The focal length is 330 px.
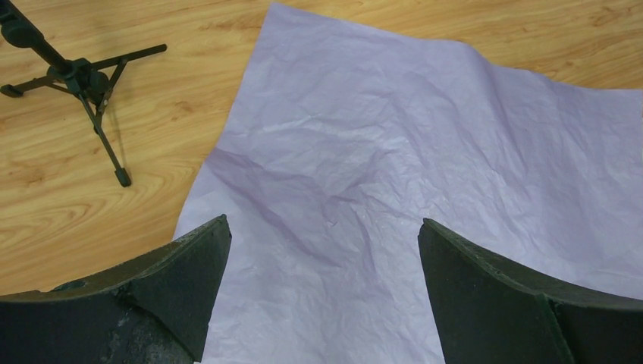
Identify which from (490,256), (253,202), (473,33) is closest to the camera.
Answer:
(490,256)

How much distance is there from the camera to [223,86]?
1.385 feet

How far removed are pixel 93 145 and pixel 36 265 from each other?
0.141 m

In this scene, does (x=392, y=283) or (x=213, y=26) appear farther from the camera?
(x=213, y=26)

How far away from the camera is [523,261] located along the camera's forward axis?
1.287ft

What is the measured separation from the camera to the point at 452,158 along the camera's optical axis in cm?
41.8

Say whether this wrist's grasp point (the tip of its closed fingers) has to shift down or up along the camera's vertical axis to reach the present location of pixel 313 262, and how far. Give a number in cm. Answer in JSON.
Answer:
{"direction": "down", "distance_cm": 6.1}

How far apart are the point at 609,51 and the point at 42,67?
80.2cm

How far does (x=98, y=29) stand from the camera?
0.428 meters

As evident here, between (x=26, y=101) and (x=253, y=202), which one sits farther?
(x=26, y=101)

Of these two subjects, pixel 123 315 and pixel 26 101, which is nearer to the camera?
pixel 123 315

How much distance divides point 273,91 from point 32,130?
11.32 inches

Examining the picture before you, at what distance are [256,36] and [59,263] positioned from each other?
1.183 feet

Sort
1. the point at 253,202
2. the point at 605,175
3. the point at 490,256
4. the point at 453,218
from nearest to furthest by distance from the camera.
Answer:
the point at 490,256 < the point at 253,202 < the point at 453,218 < the point at 605,175

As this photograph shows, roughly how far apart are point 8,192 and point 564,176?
67.5 centimetres

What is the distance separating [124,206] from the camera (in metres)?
0.370

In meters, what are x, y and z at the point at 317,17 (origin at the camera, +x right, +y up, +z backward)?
(-0.014, 0.239, -0.466)

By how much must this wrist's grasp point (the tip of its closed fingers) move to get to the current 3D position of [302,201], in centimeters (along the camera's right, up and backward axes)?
(-2.7, -0.1, -22.6)

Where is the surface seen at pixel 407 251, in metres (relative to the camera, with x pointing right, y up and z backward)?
(0.094, -0.077, -0.383)

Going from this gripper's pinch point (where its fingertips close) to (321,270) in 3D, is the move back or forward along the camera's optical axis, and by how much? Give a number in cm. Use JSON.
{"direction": "forward", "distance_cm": 18.7}

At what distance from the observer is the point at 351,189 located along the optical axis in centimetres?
39.5

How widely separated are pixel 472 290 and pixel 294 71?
0.397 meters

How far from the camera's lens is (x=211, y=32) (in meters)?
0.443

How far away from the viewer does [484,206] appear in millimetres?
404

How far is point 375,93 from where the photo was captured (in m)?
0.439

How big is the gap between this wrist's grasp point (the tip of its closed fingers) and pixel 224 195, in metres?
0.212

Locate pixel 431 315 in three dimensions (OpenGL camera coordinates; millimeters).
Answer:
(117, -146, -366)
